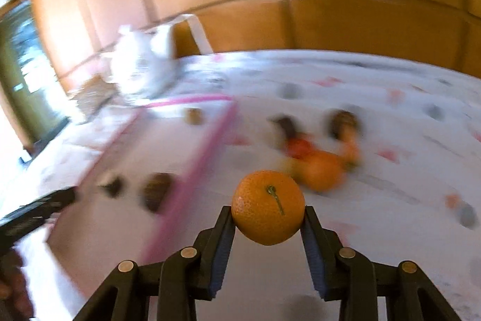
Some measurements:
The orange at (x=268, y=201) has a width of 1.5 inches.
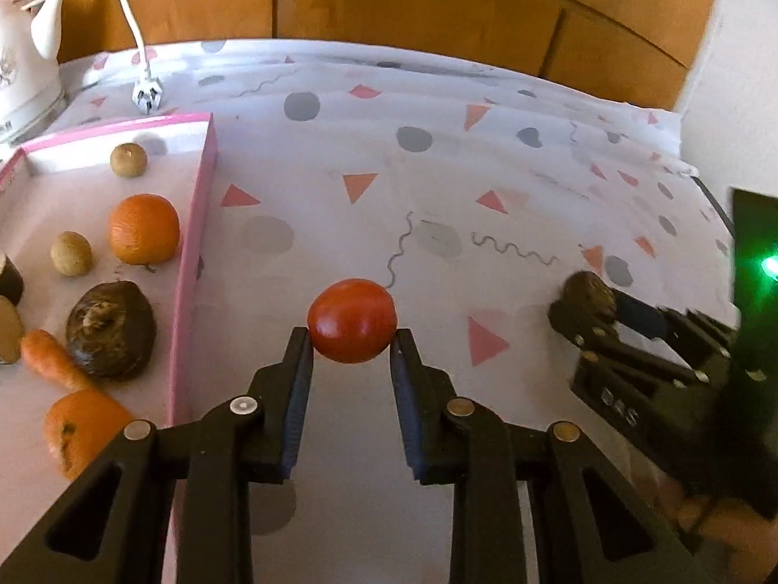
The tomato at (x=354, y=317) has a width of 1.1 inches.
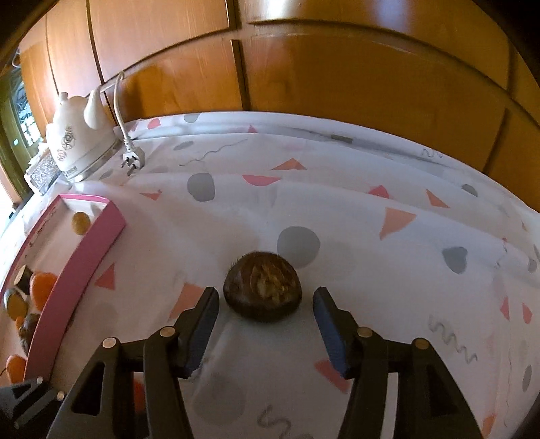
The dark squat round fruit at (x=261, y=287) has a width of 1.7 inches.
